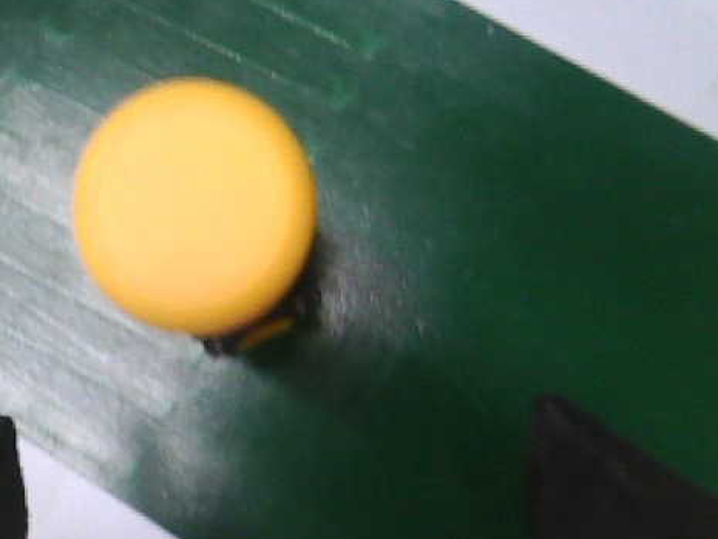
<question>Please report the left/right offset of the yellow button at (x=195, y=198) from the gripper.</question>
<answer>1.4 cm to the left</answer>
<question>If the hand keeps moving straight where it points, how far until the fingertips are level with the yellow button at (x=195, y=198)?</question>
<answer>1.5 cm</answer>
